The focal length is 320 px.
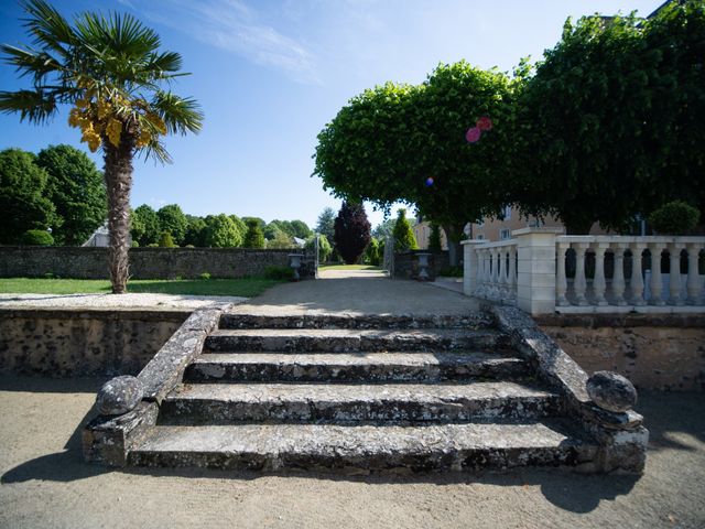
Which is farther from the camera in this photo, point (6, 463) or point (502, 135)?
point (502, 135)

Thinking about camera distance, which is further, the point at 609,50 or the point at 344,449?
the point at 609,50

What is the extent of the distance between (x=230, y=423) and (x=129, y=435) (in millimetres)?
749

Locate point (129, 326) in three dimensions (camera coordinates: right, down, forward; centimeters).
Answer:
(-322, 90, 466)

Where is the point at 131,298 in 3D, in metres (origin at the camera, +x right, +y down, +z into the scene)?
(-4.25, 0.65, 6.21)

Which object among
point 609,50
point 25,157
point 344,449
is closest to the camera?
point 344,449

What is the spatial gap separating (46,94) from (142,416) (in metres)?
7.48

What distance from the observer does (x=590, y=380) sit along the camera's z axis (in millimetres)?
2764

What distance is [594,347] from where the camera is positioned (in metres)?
4.39

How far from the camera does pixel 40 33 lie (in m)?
6.09

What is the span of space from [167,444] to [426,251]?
34.5ft

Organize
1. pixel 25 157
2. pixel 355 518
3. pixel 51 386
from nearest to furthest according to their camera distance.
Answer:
pixel 355 518 < pixel 51 386 < pixel 25 157

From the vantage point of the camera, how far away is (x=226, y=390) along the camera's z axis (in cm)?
313

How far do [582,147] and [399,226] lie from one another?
14.5m

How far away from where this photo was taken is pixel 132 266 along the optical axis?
1456 cm

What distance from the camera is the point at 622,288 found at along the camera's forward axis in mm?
4371

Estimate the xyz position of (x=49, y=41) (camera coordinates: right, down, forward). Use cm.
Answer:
(-581, -427, 618)

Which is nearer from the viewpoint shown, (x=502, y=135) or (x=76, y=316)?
(x=76, y=316)

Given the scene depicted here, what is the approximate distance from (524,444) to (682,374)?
372 centimetres

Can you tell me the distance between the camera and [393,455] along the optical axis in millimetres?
2430

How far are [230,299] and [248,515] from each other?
4.23 metres

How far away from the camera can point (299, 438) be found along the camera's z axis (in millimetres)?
2602

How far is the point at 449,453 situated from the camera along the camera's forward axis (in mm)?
2445
